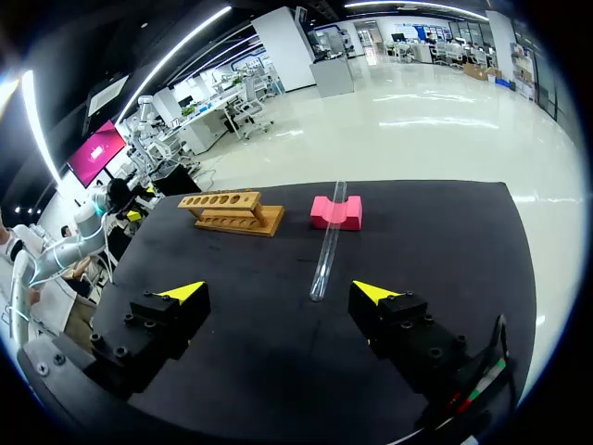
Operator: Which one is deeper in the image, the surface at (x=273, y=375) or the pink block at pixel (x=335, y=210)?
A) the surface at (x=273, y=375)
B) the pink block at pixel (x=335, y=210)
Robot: B) the pink block at pixel (x=335, y=210)
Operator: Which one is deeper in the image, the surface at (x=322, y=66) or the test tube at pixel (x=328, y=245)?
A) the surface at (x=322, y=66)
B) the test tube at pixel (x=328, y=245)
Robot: A) the surface at (x=322, y=66)
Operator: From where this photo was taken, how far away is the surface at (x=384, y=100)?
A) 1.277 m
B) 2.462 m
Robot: B) 2.462 m
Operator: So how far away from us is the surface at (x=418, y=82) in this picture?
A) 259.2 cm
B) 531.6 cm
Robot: A) 259.2 cm
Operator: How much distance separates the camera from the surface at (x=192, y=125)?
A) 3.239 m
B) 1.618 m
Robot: A) 3.239 m
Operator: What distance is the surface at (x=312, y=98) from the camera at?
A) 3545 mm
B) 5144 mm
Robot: A) 3545 mm
